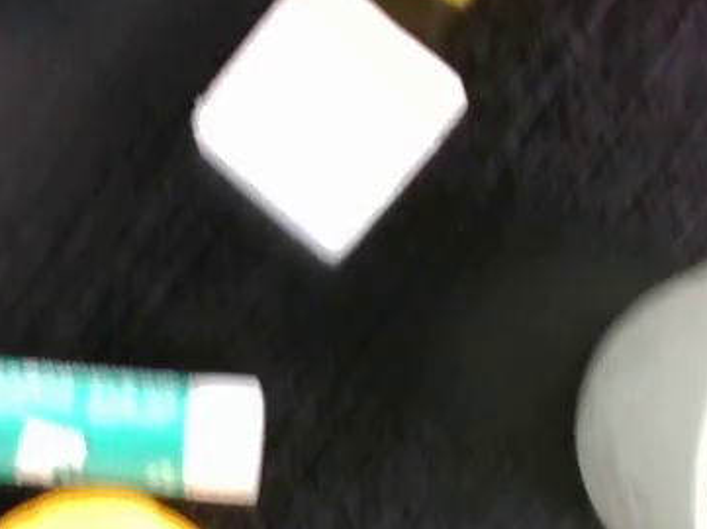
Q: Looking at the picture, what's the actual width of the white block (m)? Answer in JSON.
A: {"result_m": 0.037}
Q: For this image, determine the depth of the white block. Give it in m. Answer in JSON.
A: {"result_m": 0.202}
